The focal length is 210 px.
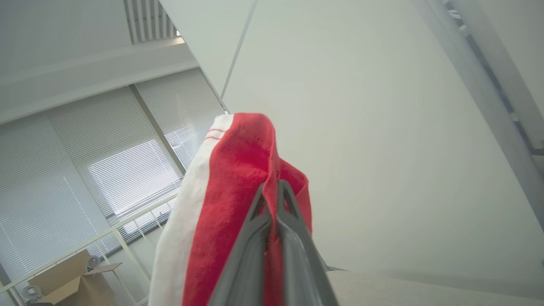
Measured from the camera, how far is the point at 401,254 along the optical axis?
71.4 cm

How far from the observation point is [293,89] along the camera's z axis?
700 millimetres

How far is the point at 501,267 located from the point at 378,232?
31.7 centimetres

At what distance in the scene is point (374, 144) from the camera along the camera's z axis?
1.920ft

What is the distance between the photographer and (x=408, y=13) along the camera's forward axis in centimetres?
39.2

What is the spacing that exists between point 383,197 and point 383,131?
0.729 ft

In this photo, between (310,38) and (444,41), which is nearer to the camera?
(444,41)

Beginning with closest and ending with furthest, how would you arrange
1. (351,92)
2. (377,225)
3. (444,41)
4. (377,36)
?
1. (444,41)
2. (377,36)
3. (351,92)
4. (377,225)

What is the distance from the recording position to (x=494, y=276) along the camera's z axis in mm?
511

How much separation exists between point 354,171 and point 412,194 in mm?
174

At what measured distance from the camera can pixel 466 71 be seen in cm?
37.4

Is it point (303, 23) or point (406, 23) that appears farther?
point (303, 23)

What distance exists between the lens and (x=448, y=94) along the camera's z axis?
40.9 cm

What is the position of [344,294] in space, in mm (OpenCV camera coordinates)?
(170, 294, 491)

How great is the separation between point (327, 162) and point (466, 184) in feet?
1.266

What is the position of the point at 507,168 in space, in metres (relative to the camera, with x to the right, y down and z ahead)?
(0.464, -0.004, 0.393)

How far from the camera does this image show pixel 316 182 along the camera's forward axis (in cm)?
85.7

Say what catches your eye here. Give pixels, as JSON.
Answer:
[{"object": "red cloth", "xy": [229, 191]}]
